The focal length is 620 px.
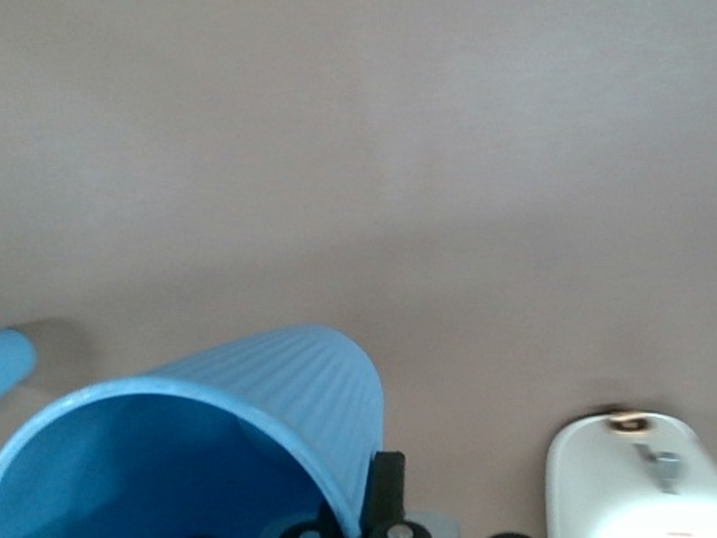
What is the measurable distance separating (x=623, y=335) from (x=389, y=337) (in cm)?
22.0

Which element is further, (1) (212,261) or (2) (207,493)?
(1) (212,261)

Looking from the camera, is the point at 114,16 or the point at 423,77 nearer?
the point at 423,77

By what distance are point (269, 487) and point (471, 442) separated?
1.403ft

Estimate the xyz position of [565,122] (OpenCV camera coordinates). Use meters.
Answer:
(0.184, -0.130, 0.535)

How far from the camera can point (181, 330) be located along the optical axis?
635 millimetres

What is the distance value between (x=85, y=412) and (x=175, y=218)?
1.573ft

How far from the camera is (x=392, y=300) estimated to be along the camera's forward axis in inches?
23.32

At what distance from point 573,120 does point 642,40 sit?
88 mm

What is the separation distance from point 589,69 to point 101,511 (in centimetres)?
50.7

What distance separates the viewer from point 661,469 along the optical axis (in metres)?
0.44

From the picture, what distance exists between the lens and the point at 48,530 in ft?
0.50

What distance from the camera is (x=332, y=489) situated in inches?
4.85

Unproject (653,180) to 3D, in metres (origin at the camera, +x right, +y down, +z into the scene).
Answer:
(0.264, -0.079, 0.531)

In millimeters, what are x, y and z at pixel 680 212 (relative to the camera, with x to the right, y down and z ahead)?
(290, -51, 532)

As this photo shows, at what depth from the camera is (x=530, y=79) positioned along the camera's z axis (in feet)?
1.75

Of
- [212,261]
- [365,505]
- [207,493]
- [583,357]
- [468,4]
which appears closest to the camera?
[365,505]

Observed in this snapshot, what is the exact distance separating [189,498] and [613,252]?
1.525 feet

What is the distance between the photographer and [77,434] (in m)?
0.16

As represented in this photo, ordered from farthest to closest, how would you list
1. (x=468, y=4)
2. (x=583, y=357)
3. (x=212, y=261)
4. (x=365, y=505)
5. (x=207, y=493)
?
(x=212, y=261) > (x=583, y=357) > (x=468, y=4) > (x=207, y=493) > (x=365, y=505)

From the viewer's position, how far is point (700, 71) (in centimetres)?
50.8

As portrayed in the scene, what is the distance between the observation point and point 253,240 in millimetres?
604

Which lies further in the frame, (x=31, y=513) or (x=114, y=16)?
(x=114, y=16)
